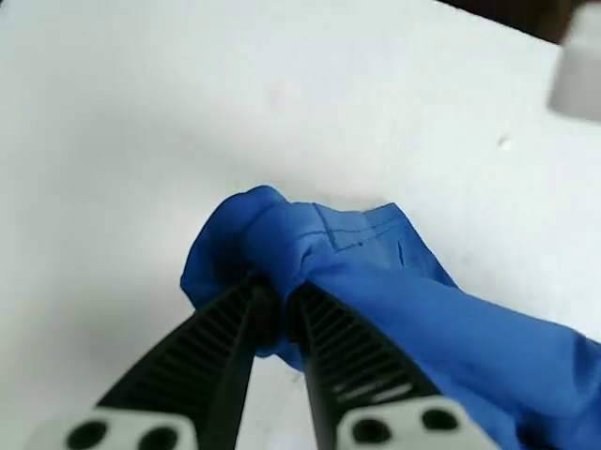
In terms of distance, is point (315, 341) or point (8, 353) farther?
point (8, 353)

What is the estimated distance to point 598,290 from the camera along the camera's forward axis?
1.107 ft

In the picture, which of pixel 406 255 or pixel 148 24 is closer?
pixel 406 255

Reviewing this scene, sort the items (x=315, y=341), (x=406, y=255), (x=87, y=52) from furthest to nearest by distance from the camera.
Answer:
(x=87, y=52) > (x=406, y=255) > (x=315, y=341)

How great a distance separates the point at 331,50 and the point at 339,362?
36.3 cm

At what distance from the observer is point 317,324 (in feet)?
0.358

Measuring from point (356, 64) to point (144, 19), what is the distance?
0.686ft

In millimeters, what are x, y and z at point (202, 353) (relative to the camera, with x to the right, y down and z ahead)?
(-22, 29, 97)

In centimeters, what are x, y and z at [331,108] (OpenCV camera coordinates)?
(2.8, -10.7, 38.3)

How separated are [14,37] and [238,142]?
0.249 m

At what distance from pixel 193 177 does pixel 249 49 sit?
0.447ft

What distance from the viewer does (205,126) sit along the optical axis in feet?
1.244

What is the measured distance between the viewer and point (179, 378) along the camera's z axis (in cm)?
8.8

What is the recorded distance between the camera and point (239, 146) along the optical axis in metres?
0.374

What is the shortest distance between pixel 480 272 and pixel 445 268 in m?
0.028

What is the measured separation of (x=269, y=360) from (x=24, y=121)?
0.304 meters

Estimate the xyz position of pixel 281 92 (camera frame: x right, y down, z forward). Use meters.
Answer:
(-0.018, -0.123, 0.388)

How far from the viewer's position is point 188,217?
1.171 feet

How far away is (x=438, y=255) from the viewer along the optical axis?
347 mm

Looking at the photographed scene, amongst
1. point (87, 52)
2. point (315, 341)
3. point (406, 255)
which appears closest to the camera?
point (315, 341)

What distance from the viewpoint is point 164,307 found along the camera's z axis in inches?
13.29

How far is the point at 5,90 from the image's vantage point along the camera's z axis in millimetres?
392
